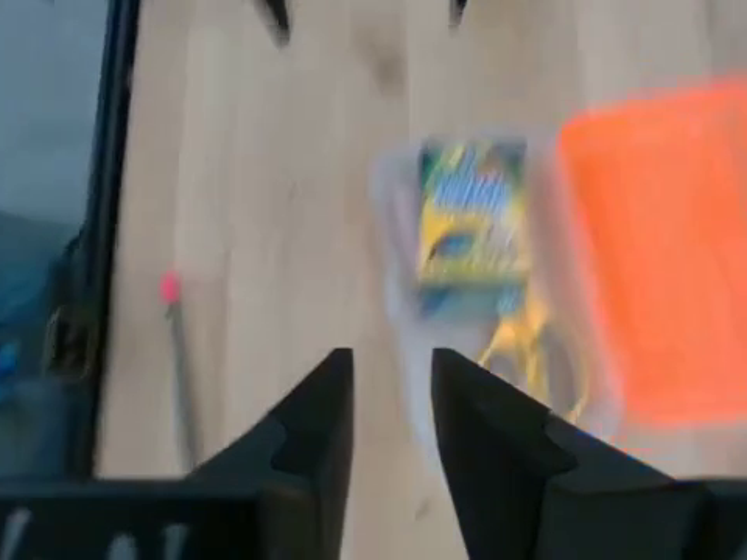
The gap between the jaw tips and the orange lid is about 0.349 m.
